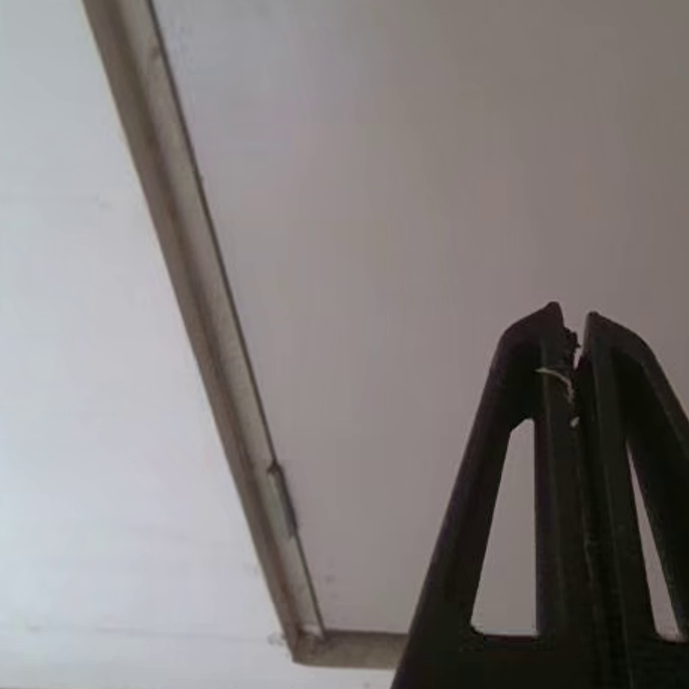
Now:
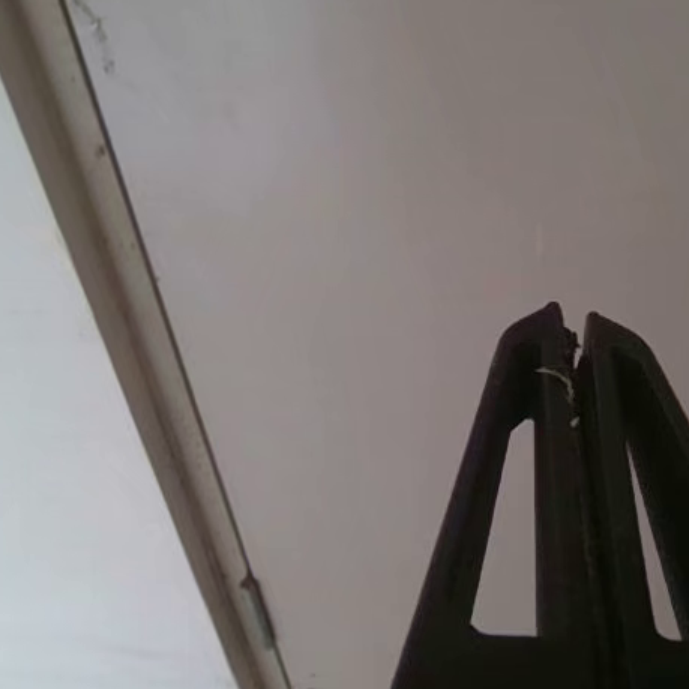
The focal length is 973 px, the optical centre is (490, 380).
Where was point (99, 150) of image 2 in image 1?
[154, 53]
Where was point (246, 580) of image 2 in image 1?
[272, 467]
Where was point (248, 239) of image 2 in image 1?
[280, 133]
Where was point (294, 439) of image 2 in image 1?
[317, 324]
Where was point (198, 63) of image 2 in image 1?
out of view
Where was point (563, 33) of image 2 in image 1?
out of view
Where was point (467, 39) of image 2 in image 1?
out of view
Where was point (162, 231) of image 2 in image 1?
[207, 127]
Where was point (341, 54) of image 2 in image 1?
out of view
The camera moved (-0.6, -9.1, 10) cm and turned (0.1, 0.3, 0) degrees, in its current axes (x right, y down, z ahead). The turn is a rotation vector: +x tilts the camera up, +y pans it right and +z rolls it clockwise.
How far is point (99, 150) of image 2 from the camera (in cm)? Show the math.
In image 1: (154, 53)
Lens distortion: small
With the camera's turn undone = (154, 53) rotated by (-0.1, -0.3, 0) degrees = (148, 54)
Disparity in y = 54 - 150 = -96 px
Pixels from centre = 54 - 380 = -326 px
Depth = (focal length * move down - pixels from centre * move ahead) / disparity = (973 * (-9.1) - (-326) * 10) / (-96) = (-8854.3 - (-3260)) / (-96) = -5594.3 / (-96) = 58.3 cm
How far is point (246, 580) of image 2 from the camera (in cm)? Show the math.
In image 1: (272, 467)
Lens distortion: small
With the camera's turn undone = (272, 467) rotated by (-0.1, -0.3, 0) degrees = (267, 469)
Disparity in y = 469 - 580 = -111 px
Pixels from centre = 469 - 380 = 89 px
Depth = (focal length * move down - pixels from centre * move ahead) / disparity = (973 * (-9.1) - 89 * 10) / (-111) = (-8854.3 - 890) / (-111) = -9744.3 / (-111) = 87.8 cm
